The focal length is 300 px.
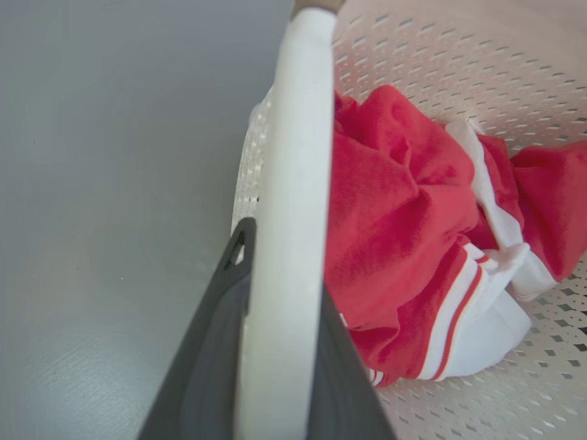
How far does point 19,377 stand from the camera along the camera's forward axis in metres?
0.155

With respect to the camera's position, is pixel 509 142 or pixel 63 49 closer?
pixel 63 49

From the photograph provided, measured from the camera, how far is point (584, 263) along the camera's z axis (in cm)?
21.1

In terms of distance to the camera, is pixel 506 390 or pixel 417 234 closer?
pixel 417 234

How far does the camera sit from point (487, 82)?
0.172m

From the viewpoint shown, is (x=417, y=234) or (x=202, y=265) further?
(x=202, y=265)

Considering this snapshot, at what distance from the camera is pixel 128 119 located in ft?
0.563

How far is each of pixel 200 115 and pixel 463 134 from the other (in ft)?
0.557

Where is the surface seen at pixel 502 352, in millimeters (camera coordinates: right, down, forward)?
(136, 87, 209)

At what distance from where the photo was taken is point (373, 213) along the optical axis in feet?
0.398

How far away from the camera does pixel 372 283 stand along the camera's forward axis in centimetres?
12.3

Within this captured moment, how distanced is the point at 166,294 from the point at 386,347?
0.444ft

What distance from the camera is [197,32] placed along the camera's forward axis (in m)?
0.185

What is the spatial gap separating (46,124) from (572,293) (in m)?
0.347

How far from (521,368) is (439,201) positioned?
0.159 meters

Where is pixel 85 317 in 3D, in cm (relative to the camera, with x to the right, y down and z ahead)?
(-12.7, 6.0, 16.9)

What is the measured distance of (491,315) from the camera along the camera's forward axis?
0.197 m
